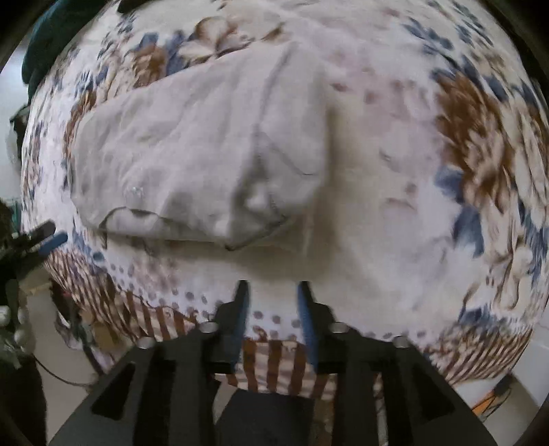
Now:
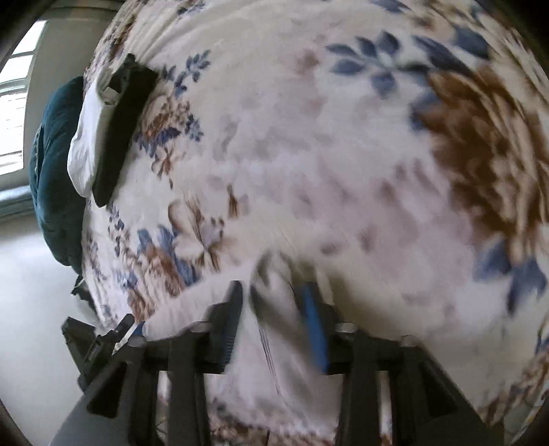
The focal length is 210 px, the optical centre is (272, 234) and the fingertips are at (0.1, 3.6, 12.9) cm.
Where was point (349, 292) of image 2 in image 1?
[340, 123]
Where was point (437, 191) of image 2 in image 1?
[429, 110]
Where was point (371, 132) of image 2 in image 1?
[404, 58]
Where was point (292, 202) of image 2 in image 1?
[329, 51]
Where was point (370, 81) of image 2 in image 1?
[422, 44]
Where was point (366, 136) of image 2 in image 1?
[401, 57]
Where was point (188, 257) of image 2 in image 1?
[190, 55]
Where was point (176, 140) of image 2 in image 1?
out of view
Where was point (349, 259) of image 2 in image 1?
[352, 100]
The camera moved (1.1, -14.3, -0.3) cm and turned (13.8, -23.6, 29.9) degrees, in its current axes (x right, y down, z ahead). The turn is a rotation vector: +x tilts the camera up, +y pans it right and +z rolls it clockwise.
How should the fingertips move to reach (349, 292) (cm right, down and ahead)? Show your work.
In image 1: (340, 123)
Lens distortion: too large to triangulate
Estimated depth ≈ 16.2 cm
Right of the camera ≈ 6.4 cm
Down from the camera ≈ 4.9 cm
Offset = (right, down, depth) − fingertips = (6.4, 4.9, 16.2) − (0.1, 3.6, 12.9) = (6.3, 1.3, 3.3) cm
Between the fingers? no
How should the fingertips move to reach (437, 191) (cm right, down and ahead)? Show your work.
In image 1: (429, 110)
Lens distortion: too large to triangulate
Estimated depth ≈ 11.6 cm
Right of the camera ≈ 12.2 cm
Down from the camera ≈ -3.2 cm
Offset = (right, down, depth) − fingertips = (12.2, -3.2, 11.6) − (0.1, 3.6, 12.9) = (12.1, -6.8, -1.3) cm
Between the fingers? no
